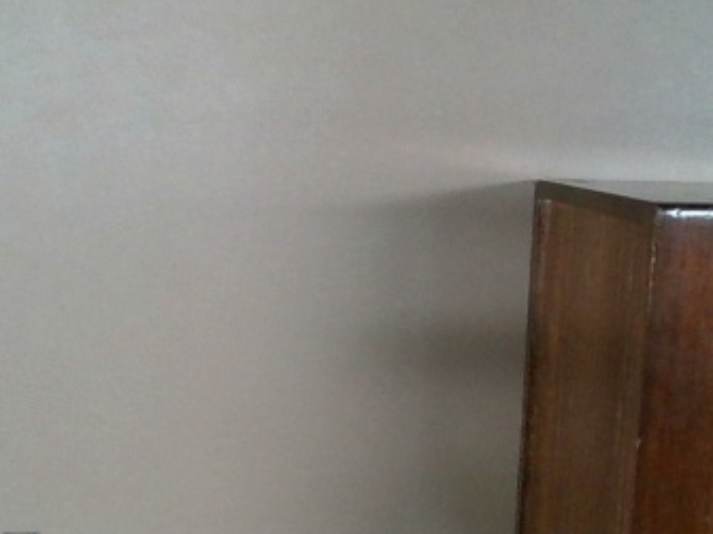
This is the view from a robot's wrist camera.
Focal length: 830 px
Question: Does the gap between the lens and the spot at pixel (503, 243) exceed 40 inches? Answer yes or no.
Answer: No

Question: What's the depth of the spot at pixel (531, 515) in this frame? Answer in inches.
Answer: 23.2 inches

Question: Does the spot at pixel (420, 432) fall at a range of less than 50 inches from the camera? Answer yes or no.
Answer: Yes

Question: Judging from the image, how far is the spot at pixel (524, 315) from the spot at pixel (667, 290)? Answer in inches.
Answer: 8.7 inches

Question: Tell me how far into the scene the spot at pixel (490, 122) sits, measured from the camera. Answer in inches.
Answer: 23.0 inches

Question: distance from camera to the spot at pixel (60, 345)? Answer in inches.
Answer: 23.3 inches

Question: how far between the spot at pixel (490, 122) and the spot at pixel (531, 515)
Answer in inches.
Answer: 11.1 inches

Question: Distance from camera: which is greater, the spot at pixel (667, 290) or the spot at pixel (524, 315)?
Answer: The spot at pixel (524, 315)

